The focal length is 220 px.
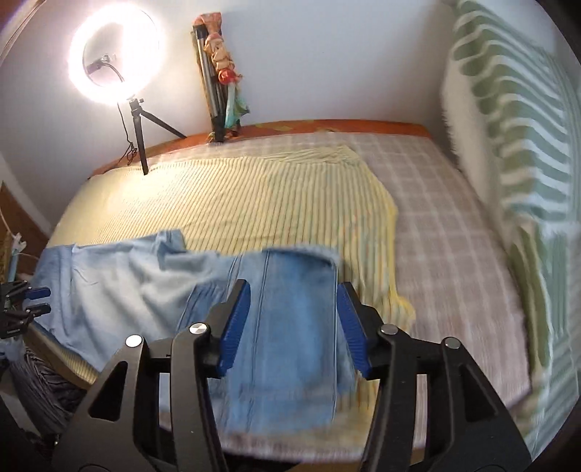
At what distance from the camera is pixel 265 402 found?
0.570ft

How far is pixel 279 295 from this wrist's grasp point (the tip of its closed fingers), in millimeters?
122

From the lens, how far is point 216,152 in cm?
49.2

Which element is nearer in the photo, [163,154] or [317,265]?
[317,265]

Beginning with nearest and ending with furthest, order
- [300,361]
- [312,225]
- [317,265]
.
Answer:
[300,361] < [317,265] < [312,225]

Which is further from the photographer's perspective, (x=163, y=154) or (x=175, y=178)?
(x=163, y=154)

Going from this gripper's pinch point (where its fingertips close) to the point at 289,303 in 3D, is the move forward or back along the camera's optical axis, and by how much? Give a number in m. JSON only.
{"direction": "forward", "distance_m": 0.110}

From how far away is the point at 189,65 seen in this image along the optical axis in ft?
1.36

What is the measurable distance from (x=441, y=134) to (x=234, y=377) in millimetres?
719

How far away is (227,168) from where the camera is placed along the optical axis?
44.5cm

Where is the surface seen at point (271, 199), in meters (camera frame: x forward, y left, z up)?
(0.376, 0.037, 0.051)

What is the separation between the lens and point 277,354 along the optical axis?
0.21 meters

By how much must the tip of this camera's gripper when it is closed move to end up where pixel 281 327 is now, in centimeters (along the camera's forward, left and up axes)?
(9.5, 1.4, -6.6)

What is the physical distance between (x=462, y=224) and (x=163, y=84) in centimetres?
76.0

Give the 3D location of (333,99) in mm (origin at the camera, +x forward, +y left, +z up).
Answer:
(516, -104, 340)

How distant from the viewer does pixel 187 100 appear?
0.50m

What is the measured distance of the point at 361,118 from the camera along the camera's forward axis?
550 mm

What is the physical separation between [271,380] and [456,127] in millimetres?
571

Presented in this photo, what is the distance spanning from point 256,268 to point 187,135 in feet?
1.77

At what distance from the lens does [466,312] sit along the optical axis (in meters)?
0.23

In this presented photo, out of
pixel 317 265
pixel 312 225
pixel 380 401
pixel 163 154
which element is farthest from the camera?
pixel 163 154

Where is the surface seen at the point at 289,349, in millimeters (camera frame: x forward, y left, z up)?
(212, 5, -122)

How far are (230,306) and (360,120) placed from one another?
0.58 meters

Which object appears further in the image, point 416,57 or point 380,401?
point 416,57

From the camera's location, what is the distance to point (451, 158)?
40.9cm

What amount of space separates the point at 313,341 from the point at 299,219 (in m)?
0.18

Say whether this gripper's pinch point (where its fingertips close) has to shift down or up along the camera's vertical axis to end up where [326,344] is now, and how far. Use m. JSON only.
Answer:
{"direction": "down", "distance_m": 0.081}
